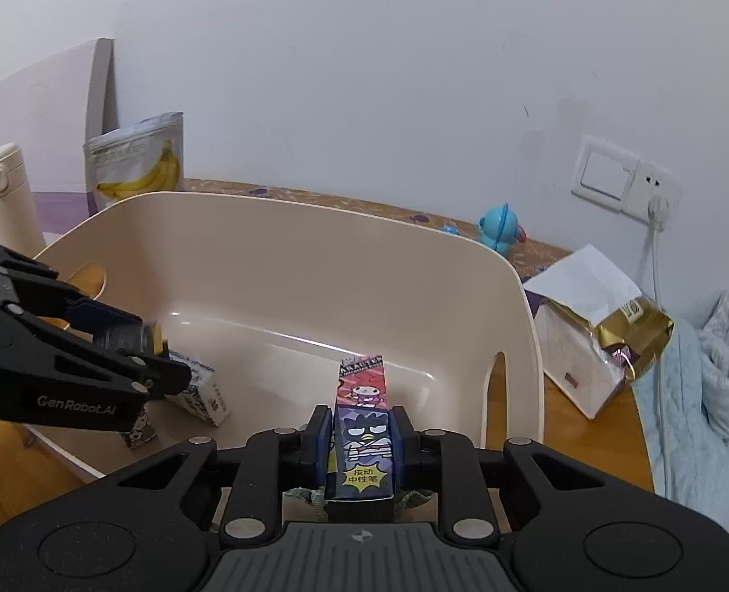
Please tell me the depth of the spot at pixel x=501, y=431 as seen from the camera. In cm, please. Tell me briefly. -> Roughly 26.5 cm from the viewpoint.
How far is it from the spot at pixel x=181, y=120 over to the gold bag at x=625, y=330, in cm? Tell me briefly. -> Estimated: 52.0 cm.
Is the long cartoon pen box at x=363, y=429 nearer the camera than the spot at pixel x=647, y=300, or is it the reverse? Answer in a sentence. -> I'd say the long cartoon pen box at x=363, y=429.
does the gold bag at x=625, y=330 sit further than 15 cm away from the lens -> yep
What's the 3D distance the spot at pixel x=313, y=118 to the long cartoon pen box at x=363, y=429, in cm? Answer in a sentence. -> My estimate is 51.1 cm.
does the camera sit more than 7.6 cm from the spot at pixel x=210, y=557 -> nope
